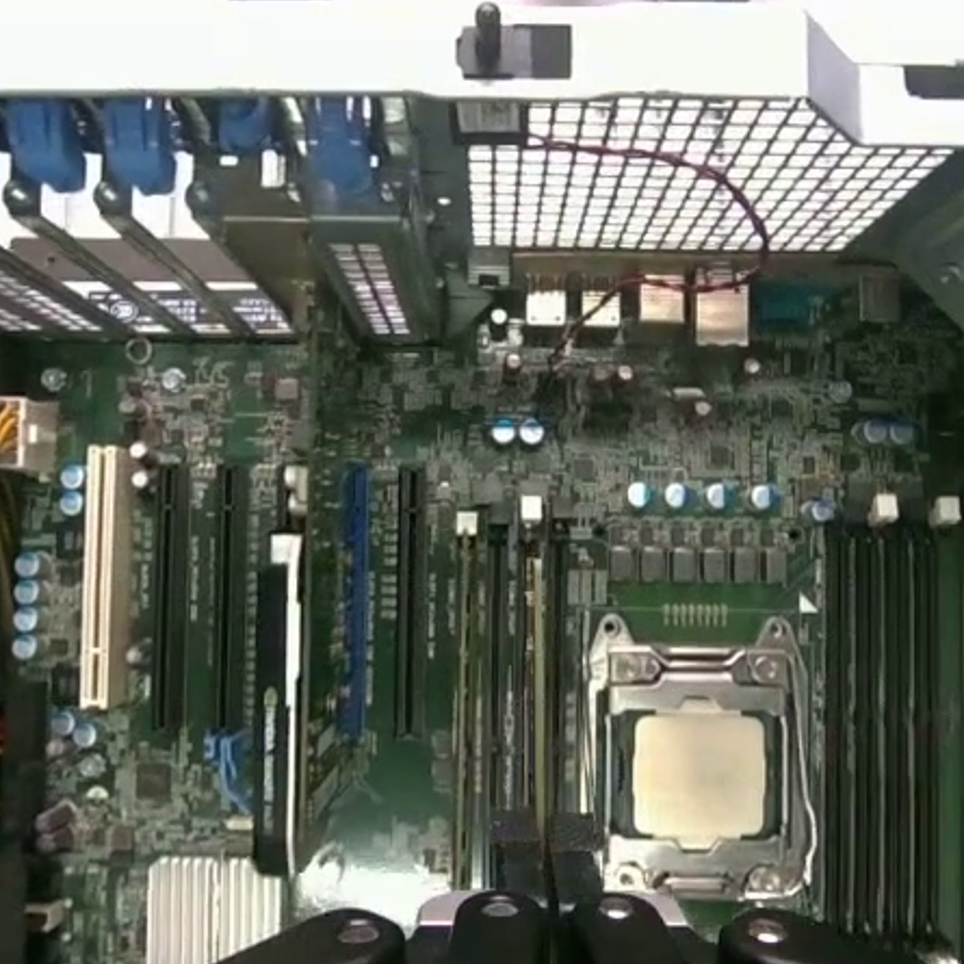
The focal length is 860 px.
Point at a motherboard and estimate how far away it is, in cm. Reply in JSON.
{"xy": [362, 601], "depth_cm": 29.0}
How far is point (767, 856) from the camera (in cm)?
28.1
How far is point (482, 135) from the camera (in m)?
0.16
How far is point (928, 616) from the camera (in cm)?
28.7
